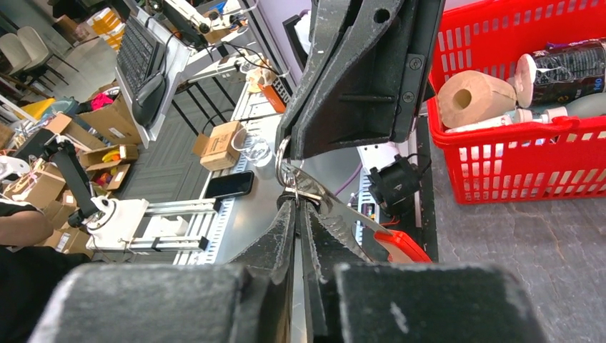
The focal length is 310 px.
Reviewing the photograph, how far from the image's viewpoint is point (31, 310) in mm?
787

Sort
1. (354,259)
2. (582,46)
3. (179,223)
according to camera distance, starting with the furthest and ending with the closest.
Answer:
1. (179,223)
2. (582,46)
3. (354,259)

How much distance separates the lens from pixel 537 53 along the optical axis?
1.757ft

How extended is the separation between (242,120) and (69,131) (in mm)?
2390

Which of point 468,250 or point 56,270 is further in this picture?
point 56,270

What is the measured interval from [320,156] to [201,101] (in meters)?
1.965

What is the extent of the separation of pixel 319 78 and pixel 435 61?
0.585 metres

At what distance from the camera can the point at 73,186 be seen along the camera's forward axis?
2.673 feet

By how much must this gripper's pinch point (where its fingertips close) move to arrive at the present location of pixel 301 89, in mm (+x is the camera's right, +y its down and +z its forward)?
(2, -53, -17)

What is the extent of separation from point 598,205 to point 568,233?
72mm

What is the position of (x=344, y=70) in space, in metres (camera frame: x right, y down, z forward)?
(0.018, -0.044, 0.134)

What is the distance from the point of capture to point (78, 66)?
4583mm

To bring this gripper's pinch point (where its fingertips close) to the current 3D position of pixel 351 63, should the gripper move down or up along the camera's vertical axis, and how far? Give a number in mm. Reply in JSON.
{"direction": "up", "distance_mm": 66}

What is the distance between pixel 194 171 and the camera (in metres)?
2.251

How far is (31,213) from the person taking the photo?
2.838 ft

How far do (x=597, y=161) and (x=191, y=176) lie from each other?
2171 mm

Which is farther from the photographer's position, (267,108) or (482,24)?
(267,108)

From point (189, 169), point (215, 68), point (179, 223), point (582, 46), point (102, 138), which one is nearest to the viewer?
point (582, 46)

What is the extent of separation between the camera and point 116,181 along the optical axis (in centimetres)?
245.6

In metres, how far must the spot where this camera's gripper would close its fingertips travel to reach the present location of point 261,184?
0.685

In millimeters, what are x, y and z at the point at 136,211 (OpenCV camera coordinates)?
(-475, 115, 883)

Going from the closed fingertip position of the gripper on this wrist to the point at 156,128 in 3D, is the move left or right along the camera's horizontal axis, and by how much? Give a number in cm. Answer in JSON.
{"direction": "left", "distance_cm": 26.0}

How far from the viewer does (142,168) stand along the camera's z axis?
8.373 ft

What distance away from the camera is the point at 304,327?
0.060 metres

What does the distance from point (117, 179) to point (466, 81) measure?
8.573ft

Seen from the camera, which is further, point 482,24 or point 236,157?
point 236,157

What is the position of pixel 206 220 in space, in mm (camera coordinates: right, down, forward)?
(-253, 129, 820)
